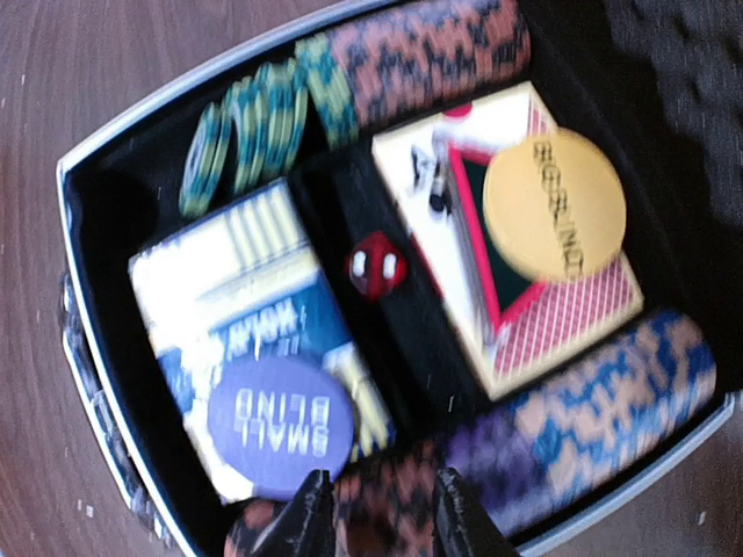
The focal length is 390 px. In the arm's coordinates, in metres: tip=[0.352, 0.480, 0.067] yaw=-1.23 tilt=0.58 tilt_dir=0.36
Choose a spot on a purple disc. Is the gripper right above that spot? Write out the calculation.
Purple disc: pixel (280, 424)
Where the gripper would land: (383, 469)
Error right in the image ≈ -0.031 m
Error up in the image ≈ 0.013 m
Image right, in the arm's axes = (cos(yaw), sin(yaw)) = (cos(-1.23), sin(-1.23)) = (0.334, -0.942)
Image up, in the arm's axes = (-sin(yaw), cos(yaw)) = (0.942, 0.334)
Move = error right * image right + error up * image up = -0.031 * (0.334, -0.942) + 0.013 * (0.942, 0.334) = (0.002, 0.034) m
Goal = tip + move = (0.352, 0.480) + (0.002, 0.034) = (0.354, 0.514) m
Length of the move = sqrt(0.002^2 + 0.034^2) = 0.034 m
Lined up (within 0.02 m)? 0.034 >= 0.02, so no
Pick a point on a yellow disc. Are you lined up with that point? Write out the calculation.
Yellow disc: pixel (553, 197)
Where the gripper would land: (383, 469)
Error right in the image ≈ 0.052 m
Error up in the image ≈ 0.078 m
Image right, in the arm's axes = (cos(yaw), sin(yaw)) = (cos(-1.23), sin(-1.23)) = (0.334, -0.942)
Image up, in the arm's axes = (-sin(yaw), cos(yaw)) = (0.942, 0.334)
Move = error right * image right + error up * image up = 0.052 * (0.334, -0.942) + 0.078 * (0.942, 0.334) = (0.091, -0.023) m
Goal = tip + move = (0.352, 0.480) + (0.091, -0.023) = (0.443, 0.457) m
Length of the move = sqrt(0.091^2 + (-0.023)^2) = 0.094 m
Lined up (within 0.02 m)? 0.094 >= 0.02, so no
